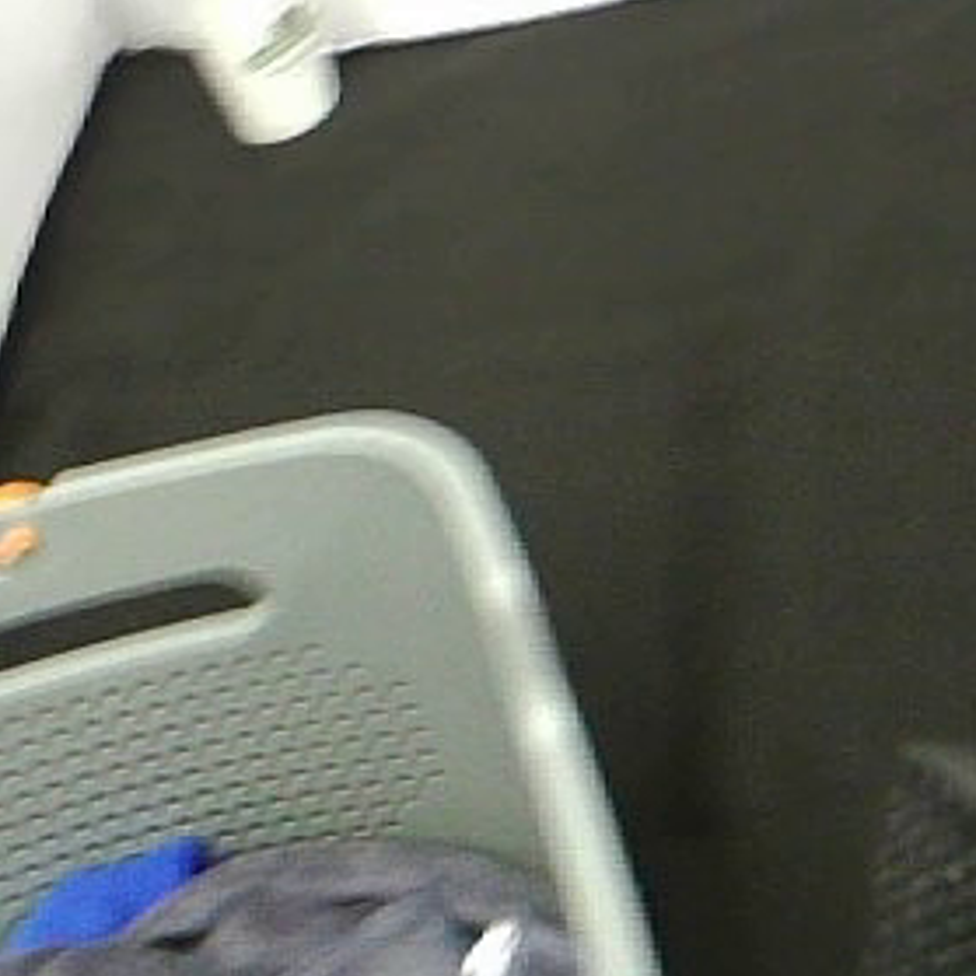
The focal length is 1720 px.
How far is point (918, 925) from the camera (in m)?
0.11
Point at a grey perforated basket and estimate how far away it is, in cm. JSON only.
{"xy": [362, 683], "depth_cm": 51.1}
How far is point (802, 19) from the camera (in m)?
0.94
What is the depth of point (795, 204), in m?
0.80
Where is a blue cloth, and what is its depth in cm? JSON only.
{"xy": [89, 904], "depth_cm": 54.0}
